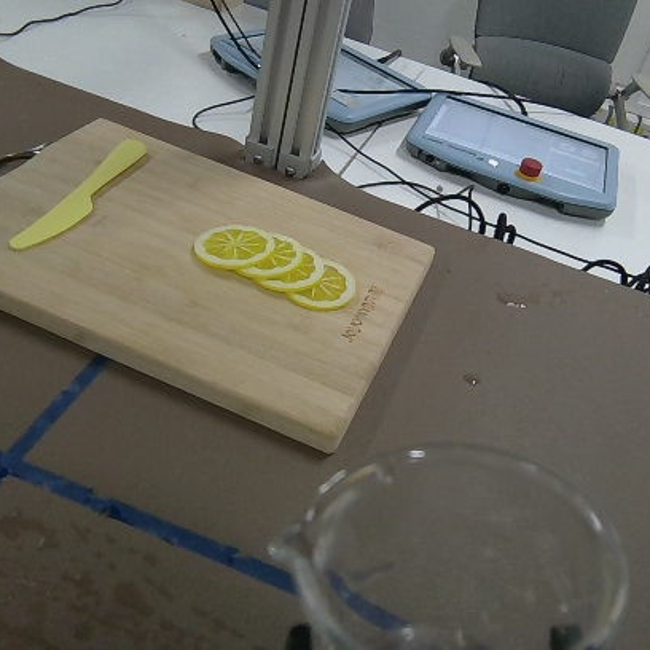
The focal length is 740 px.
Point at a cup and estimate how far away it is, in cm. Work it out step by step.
Position in the image: (430, 547)
Endpoints: (270, 547), (618, 547)
Size in pixels = 618 - 270 = 348 px
Physical size ~ 20.6 cm
Distance from the camera = focal length * physical size / size in pixels = 740 * 20.6 / 348 = 43.8 cm
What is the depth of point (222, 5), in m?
1.314
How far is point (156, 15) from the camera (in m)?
1.235
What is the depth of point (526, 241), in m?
0.872
